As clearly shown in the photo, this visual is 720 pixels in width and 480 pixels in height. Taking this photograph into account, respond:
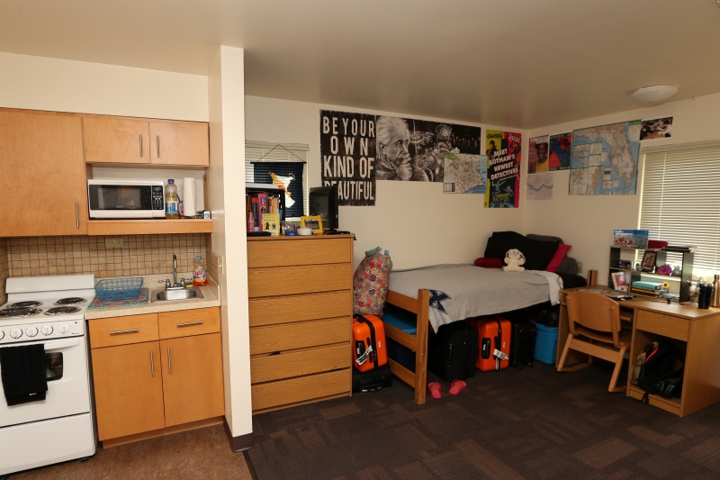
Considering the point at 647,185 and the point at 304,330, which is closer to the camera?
the point at 304,330

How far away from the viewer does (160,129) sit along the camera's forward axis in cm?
283

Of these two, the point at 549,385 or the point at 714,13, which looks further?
the point at 549,385

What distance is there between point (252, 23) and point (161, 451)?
2660 millimetres

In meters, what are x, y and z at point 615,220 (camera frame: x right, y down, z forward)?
(2.61, -0.20, 4.13)

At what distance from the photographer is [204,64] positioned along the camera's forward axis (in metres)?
2.77

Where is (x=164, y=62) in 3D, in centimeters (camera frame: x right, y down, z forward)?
(-132, -119, 272)

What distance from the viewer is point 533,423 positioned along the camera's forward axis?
2924 millimetres

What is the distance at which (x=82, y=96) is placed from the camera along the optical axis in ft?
8.78

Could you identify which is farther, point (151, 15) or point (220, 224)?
point (220, 224)

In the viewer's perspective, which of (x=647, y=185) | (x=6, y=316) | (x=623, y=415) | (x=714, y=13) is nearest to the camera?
(x=714, y=13)

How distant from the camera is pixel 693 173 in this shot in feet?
11.8

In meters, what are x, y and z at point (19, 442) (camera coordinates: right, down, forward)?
(-1.98, 1.18, 2.36)

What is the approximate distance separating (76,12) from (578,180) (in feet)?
14.9

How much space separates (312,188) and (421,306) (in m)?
1.49

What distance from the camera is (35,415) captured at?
2.39 metres

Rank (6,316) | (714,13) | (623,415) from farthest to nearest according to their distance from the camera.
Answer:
1. (623,415)
2. (6,316)
3. (714,13)

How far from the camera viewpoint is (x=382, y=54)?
2.60 meters

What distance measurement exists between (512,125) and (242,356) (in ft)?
13.1

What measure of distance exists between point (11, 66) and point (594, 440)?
14.7 feet

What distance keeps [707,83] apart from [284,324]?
3.73 meters

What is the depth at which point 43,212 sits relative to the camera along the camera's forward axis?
260 cm

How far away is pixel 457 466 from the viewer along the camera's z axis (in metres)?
2.44
